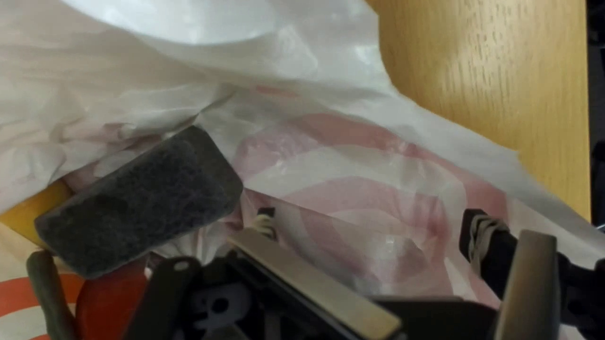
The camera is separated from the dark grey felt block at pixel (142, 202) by 191 millimetres.
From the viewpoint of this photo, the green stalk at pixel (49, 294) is 210 millimetres away.
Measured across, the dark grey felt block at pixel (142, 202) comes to 49 millimetres.
